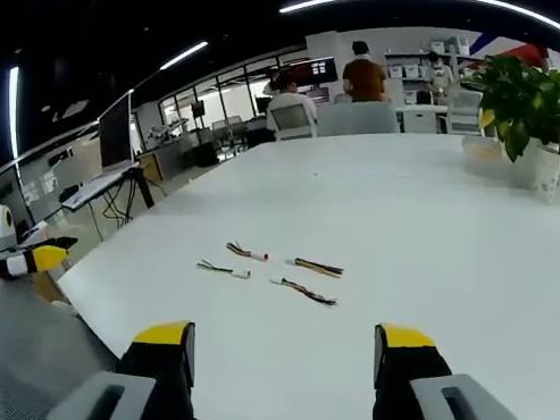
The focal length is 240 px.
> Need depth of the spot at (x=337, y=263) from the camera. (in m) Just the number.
0.30
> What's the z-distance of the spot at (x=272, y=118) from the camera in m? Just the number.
2.52
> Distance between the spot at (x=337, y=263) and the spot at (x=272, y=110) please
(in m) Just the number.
2.43
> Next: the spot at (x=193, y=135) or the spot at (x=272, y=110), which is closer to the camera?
spot at (x=272, y=110)
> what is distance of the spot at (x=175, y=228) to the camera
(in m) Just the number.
0.51
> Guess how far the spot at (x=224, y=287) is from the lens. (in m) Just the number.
0.30
